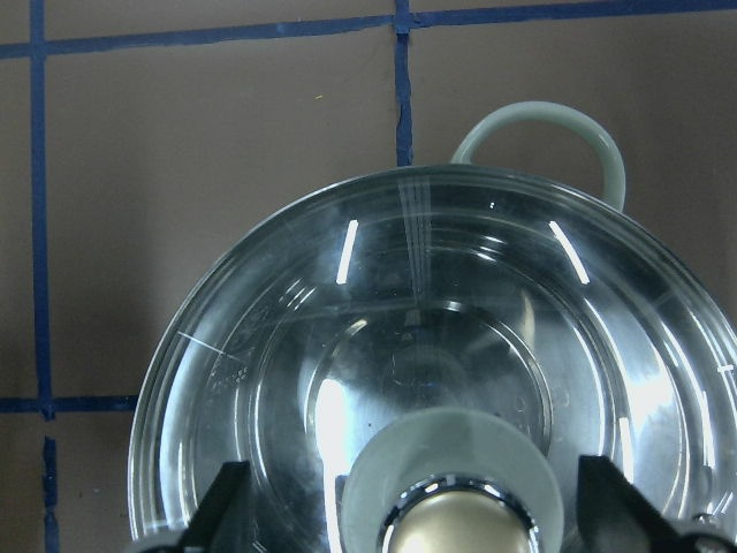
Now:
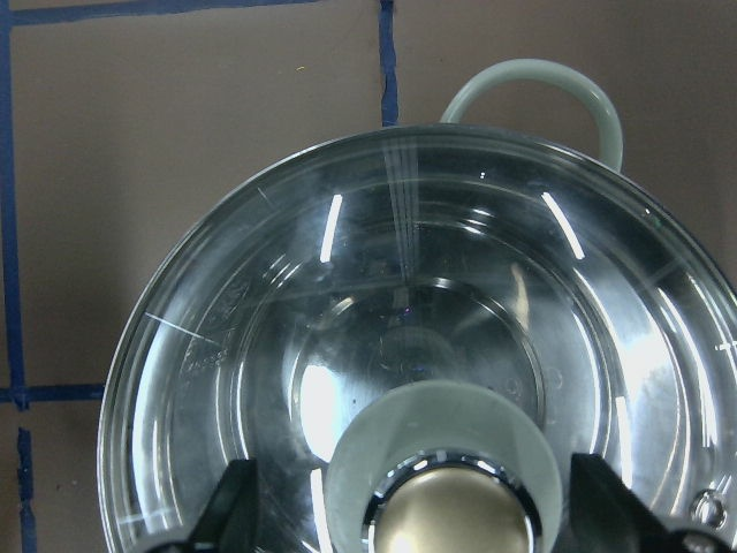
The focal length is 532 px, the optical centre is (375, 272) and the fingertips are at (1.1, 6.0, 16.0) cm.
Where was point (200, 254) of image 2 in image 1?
[227, 281]
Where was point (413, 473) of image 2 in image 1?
[424, 495]
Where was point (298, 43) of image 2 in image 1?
[317, 73]
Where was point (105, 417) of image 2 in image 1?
[136, 433]
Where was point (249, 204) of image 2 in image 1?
[273, 236]
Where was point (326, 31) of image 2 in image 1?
[344, 62]
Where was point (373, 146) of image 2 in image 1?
[390, 184]
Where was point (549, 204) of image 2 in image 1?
[556, 238]
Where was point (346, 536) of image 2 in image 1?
[360, 551]
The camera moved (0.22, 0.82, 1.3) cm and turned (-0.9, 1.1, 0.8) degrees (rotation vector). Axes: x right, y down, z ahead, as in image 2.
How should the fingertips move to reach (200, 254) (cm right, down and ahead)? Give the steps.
Match in image 1: (227, 281)
Lens distortion: small
Without the rotation = (227, 281) rotated by (0.9, -1.1, -0.8) degrees = (216, 275)
Shift in y = 275 − 254 = 21 px
Pixels from centre = 275 − 272 = 3 px
Depth = (focal length × move down − pixels from centre × move ahead) ÷ shift = (532 × 0.82 − 3 × 1.3) ÷ 21 = (436.24 − 3.9) ÷ 21 = 432.34 ÷ 21 = 20.6 cm
Right of the camera = (x − centre x) × depth ÷ focal length = (200 − 375) × 20.6 ÷ 532 = -6.8 cm
Down from the camera = (y − centre y) × depth ÷ focal length = (254 − 272) × 20.6 ÷ 532 = -0.7 cm
Offset = (right, down, depth) − fingertips = (-6.8, -0.7, 20.6) − (1.1, 6.0, 16.0) = (-7.9, -6.7, 4.6) cm
Would the fingertips close on that exact spot? no
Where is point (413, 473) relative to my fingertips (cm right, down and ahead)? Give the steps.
Match in image 1: (424, 495)
Lens distortion: small
Without the rotation = (424, 495) rotated by (0.9, -1.1, -0.8) degrees = (416, 484)
Shift in y = 484 − 473 = 11 px
Pixels from centre = 484 − 272 = 212 px
Depth = (focal length × move down − pixels from centre × move ahead) ÷ shift = (532 × 0.82 − 212 × 1.3) ÷ 11 = (436.24 − 275.6) ÷ 11 = 160.64 ÷ 11 = 14.6 cm
Right of the camera = (x − centre x) × depth ÷ focal length = (413 − 375) × 14.6 ÷ 532 = 1.0 cm
Down from the camera = (y − centre y) × depth ÷ focal length = (473 − 272) × 14.6 ÷ 532 = 5.5 cm
Offset = (right, down, depth) − fingertips = (1.0, 5.5, 14.6) − (1.1, 6.0, 16.0) = (-0.1, -0.5, -1.4) cm
Would the fingertips close on that exact spot? yes
